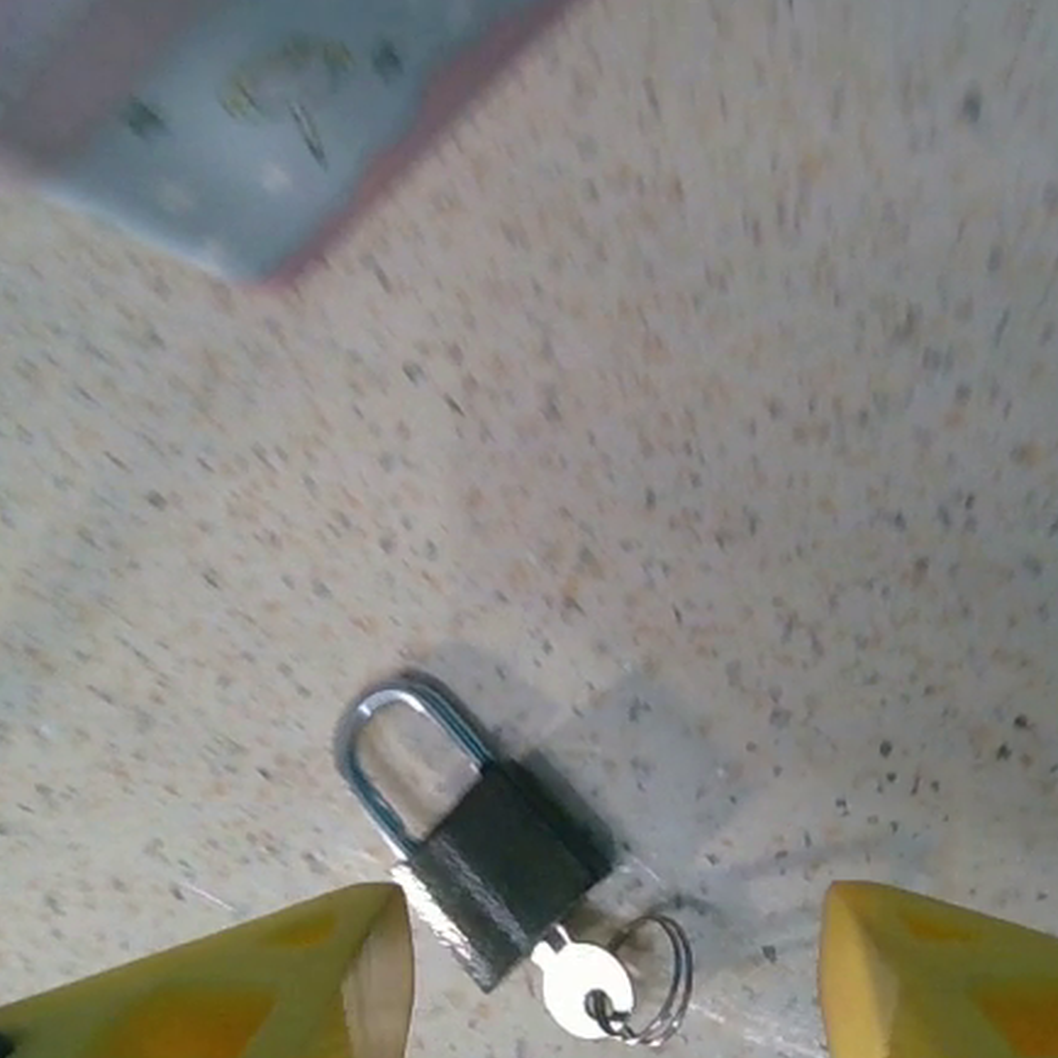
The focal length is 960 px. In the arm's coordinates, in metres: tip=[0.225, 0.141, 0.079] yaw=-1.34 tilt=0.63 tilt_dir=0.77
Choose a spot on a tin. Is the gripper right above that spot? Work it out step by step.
Tin: pixel (232, 106)
Going straight down, the gripper lands at: (767, 806)
Gap right in the image: about -0.076 m
Gap up in the image: about 0.118 m
Image right, in the arm's axes = (cos(yaw), sin(yaw)) = (cos(-1.34), sin(-1.34)) = (0.229, -0.973)
Image up, in the arm's axes = (-sin(yaw), cos(yaw)) = (0.973, 0.229)
Move = gap right * image right + gap up * image up = -0.076 * (0.229, -0.973) + 0.118 * (0.973, 0.229) = (0.097, 0.101) m
Target = tip + move = (0.225, 0.141) + (0.097, 0.101) = (0.322, 0.242) m
Distance to move = sqrt(0.097^2 + 0.101^2) = 0.140 m
Lined up (within 0.02 m)? 0.140 >= 0.02, so no
